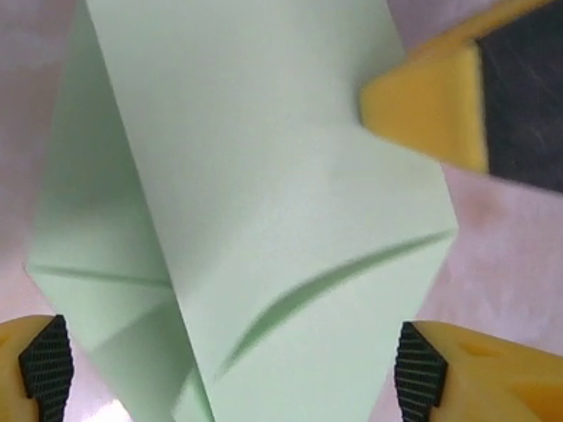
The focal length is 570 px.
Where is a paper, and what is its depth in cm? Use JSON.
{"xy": [304, 229], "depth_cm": 16.2}
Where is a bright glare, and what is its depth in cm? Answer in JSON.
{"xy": [111, 418], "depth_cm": 15.9}
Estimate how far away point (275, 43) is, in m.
0.16
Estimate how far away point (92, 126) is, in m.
0.16
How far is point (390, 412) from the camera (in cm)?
21.6
